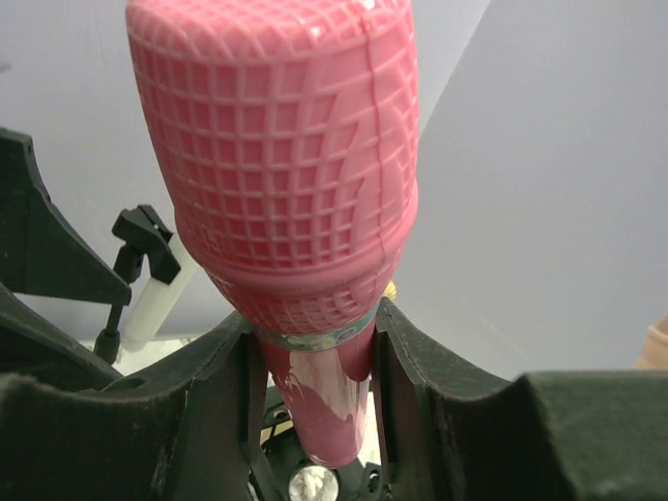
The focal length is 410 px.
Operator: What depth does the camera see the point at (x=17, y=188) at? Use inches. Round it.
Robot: 9
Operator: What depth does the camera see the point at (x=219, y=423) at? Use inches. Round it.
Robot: 3
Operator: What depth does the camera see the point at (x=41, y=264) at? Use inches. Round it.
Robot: 10
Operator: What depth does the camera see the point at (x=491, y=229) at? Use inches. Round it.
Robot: 28
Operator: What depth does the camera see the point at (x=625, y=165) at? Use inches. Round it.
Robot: 22
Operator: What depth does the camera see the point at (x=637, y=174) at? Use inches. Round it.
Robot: 22
